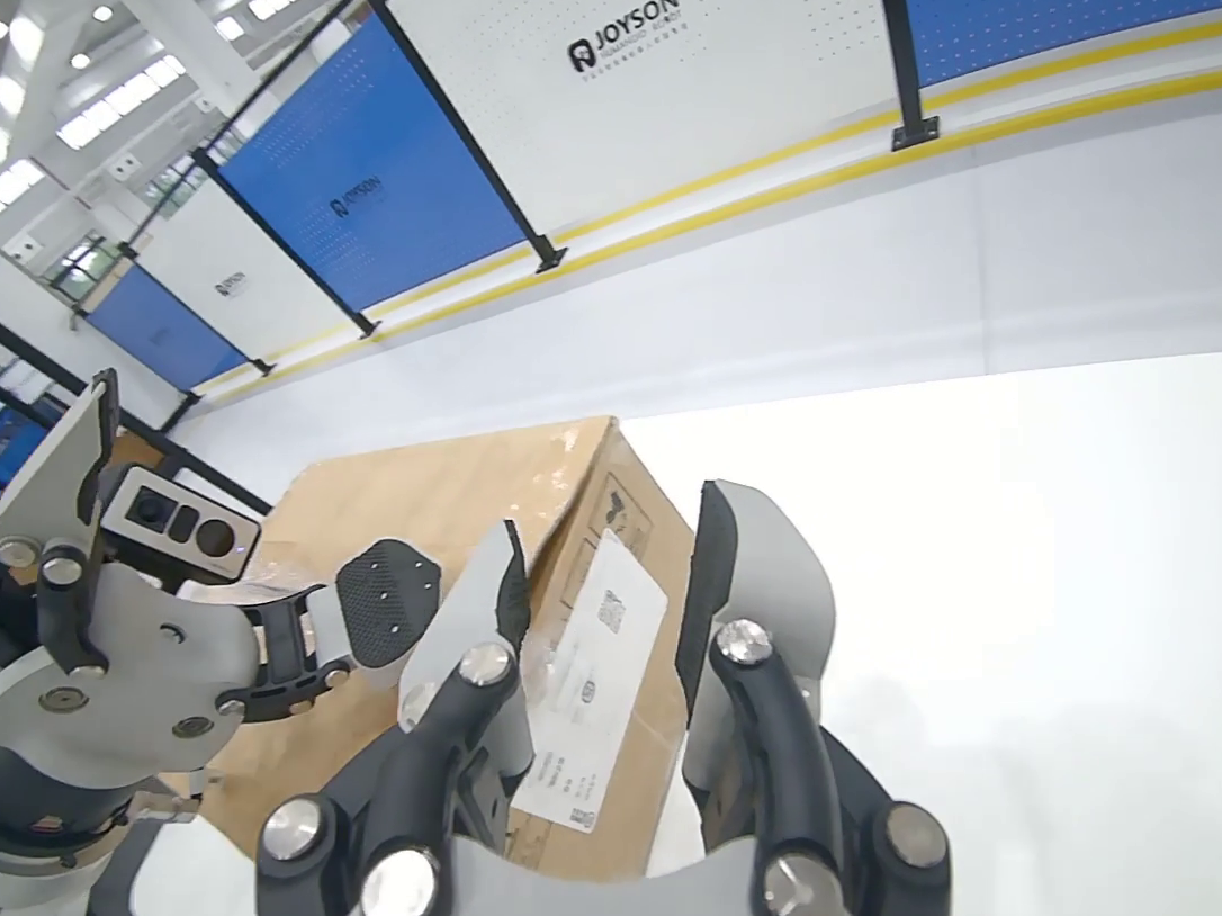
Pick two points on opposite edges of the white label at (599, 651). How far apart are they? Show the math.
Real span ≈ 12.4 cm
Edge pixels: (546, 818), (631, 555)
Span in pixels = √((631 - 546)² + (818 - 555)²) = 276 px
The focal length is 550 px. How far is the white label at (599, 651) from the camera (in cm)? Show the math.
Depth = focal length · real span / span in pixels = 550 · 12.4 / 276 = 24.7 cm
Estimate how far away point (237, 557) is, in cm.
25.9
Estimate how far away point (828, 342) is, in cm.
133.0
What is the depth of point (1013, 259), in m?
1.199
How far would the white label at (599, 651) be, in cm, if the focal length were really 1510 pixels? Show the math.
Depth = focal length · real span / span in pixels = 1510 · 12.4 / 276 = 67.8 cm
